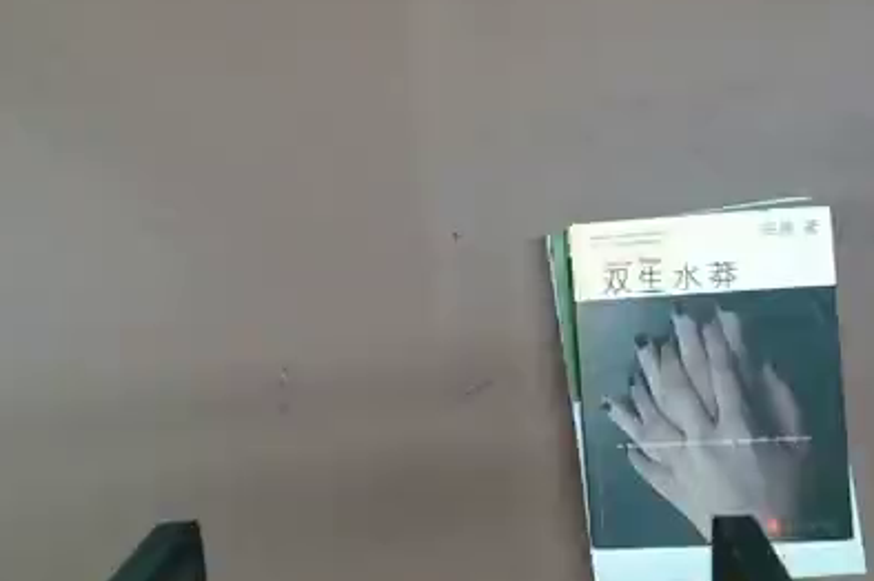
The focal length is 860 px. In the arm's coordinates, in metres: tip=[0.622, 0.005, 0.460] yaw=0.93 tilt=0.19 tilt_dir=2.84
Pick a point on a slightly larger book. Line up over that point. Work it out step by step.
Slightly larger book: pixel (715, 418)
Where the gripper would land: (545, 341)
Gap right in the picture ~ 0.109 m
Gap up in the picture ~ -0.044 m
Picture right, in the arm's axes = (cos(yaw), sin(yaw)) = (cos(0.93), sin(0.93)) = (0.598, 0.802)
Picture up, in the arm's axes = (-sin(yaw), cos(yaw)) = (-0.802, 0.598)
Move = gap right * picture right + gap up * picture up = 0.109 * (0.598, 0.802) + (-0.044) * (-0.802, 0.598) = (0.100, 0.061) m
New position = tip + move = (0.622, 0.005) + (0.100, 0.061) = (0.722, 0.066) m
Length of the move = sqrt(0.100**2 + 0.061**2) = 0.117 m
Lined up before the move (within 0.02 m)? 0.117 >= 0.02, so no
